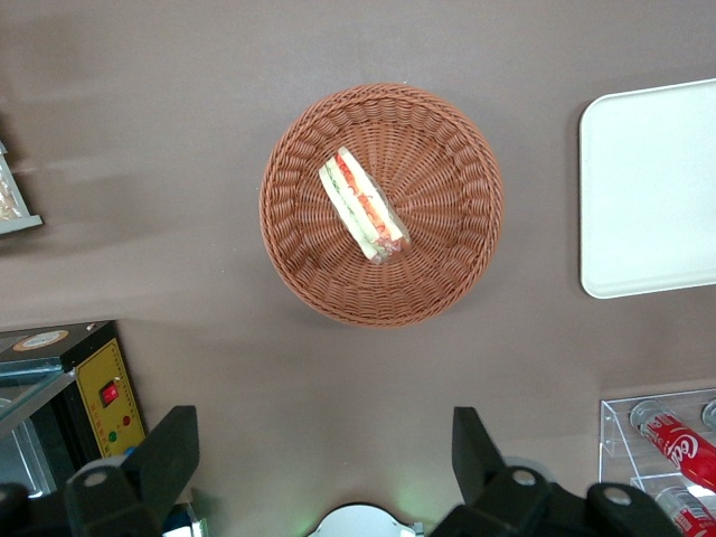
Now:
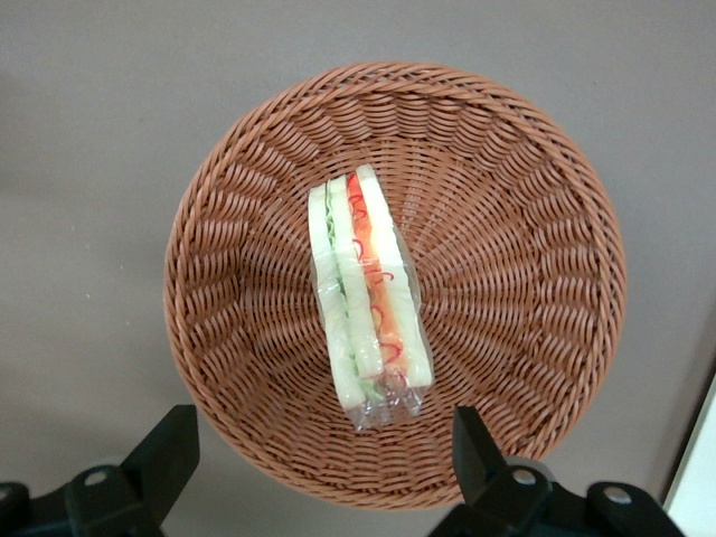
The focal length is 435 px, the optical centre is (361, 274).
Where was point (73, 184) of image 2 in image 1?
[194, 214]
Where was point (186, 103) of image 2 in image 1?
[237, 149]
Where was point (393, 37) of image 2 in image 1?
[331, 71]
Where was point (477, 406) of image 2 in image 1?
[450, 254]
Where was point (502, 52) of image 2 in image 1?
[392, 55]
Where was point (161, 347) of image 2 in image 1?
[270, 284]
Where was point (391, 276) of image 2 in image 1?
[371, 197]
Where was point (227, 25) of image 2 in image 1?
[243, 99]
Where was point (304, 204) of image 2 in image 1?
[318, 178]
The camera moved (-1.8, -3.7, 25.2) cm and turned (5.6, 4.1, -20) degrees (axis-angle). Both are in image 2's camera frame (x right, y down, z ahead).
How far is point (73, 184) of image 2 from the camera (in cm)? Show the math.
Match in image 1: (194, 214)
Lens distortion: small
With the camera's turn undone = (194, 214) rotated by (-5.6, -4.1, 20) degrees = (185, 196)
Disparity in x = 185 − 73 = 112 px
Pixels from centre = 185 − 361 = -176 px
Depth = (focal length × move right − pixels from centre × move ahead) ÷ disparity = (435 × (-1.8) − (-176) × 25.2) ÷ 112 = (-783 − (-4435.2)) ÷ 112 = 3652.2 ÷ 112 = 32.6 cm
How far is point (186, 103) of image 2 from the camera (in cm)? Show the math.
Match in image 1: (237, 149)
Lens distortion: small
With the camera's turn undone = (237, 149) rotated by (-5.6, -4.1, 20) degrees = (250, 152)
Disparity in x = 250 − 186 = 64 px
Pixels from centre = 250 − 361 = -111 px
Depth = (focal length × move right − pixels from centre × move ahead) ÷ disparity = (435 × (-1.8) − (-111) × 25.2) ÷ 64 = (-783 − (-2797.2)) ÷ 64 = 2014.2 ÷ 64 = 31.5 cm
